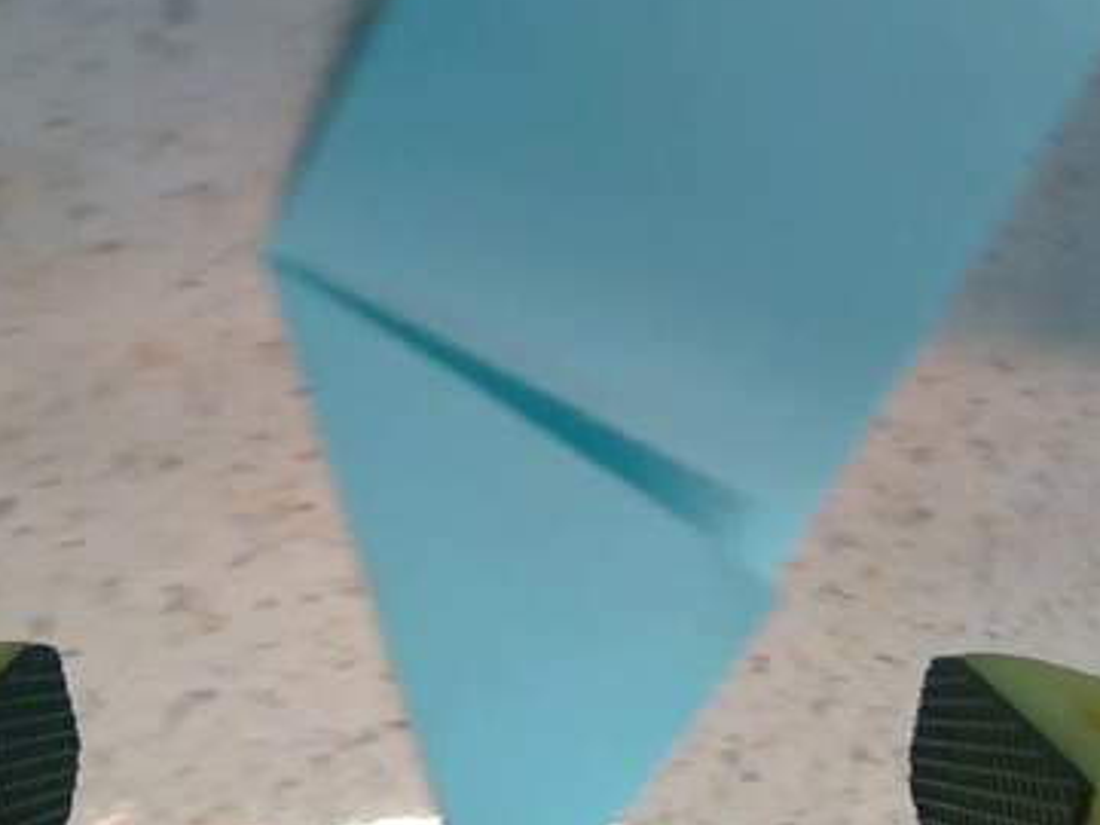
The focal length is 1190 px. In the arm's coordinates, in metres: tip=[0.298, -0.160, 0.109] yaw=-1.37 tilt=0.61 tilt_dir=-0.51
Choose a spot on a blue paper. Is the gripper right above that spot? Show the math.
Blue paper: at (710, 84)
Where the gripper would land: (228, 477)
Gap right in the image ≈ 0.065 m
Gap up in the image ≈ 0.059 m
Image right, in the arm's axes = (cos(yaw), sin(yaw)) = (cos(-1.37), sin(-1.37)) = (0.199, -0.980)
Image up, in the arm's axes = (-sin(yaw), cos(yaw)) = (0.980, 0.199)
Move = gap right · image right + gap up · image up = 0.065 · (0.199, -0.980) + 0.059 · (0.980, 0.199) = (0.071, -0.052) m
New position = tip + move = (0.298, -0.160) + (0.071, -0.052) = (0.369, -0.212) m
Length of the move = √(0.071² + (-0.052)²) = 0.088 m
Lined up (within 0.02 m)? 0.088 ≥ 0.02, so no
